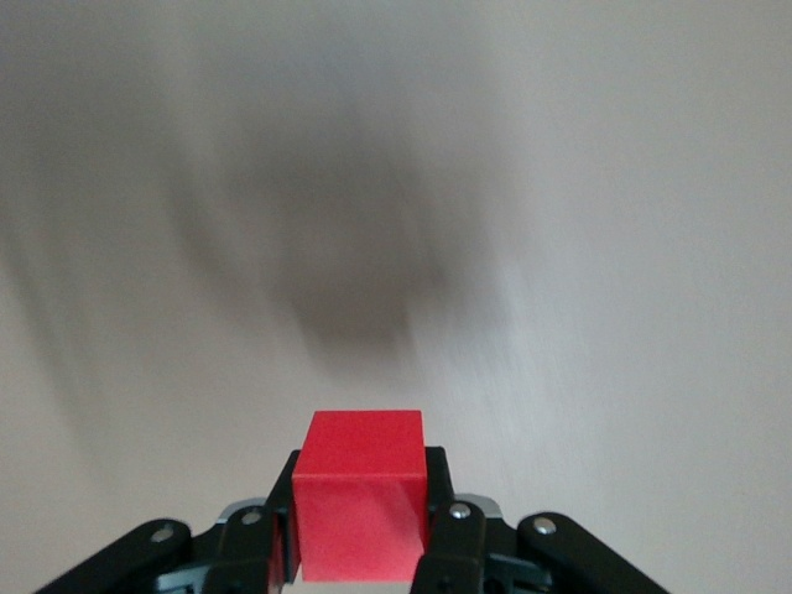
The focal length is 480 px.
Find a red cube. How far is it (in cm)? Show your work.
Location: (360, 511)
Edges: (293, 496), (426, 496)
Apparent size = 426 - 293 = 133 px
Physical size ≈ 3.5 cm
Depth = focal length × physical size / apparent size = 480 × 3.5 / 133 = 12.6 cm
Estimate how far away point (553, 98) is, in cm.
20.6
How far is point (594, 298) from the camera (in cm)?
21.9
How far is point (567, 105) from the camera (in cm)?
20.6
